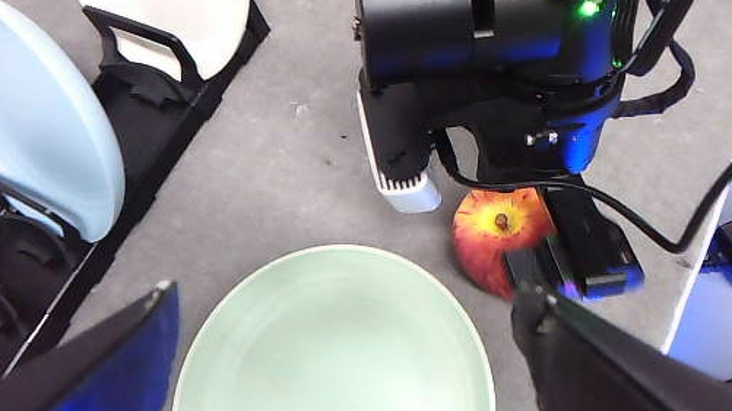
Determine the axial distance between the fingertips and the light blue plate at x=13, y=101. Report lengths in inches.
14.4 inches from the fingertips.
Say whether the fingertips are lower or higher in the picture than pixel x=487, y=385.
In the picture, the fingertips appear higher than pixel x=487, y=385.
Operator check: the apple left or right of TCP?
Pretty sure it's right.
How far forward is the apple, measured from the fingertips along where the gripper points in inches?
It's 9.1 inches.
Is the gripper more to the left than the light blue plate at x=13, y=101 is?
No
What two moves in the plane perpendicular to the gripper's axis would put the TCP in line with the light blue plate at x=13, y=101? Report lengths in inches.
Go 9.8 inches to the left and 2.2 inches down.
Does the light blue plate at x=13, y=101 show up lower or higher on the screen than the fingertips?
In the image, the light blue plate at x=13, y=101 appears higher than the fingertips.
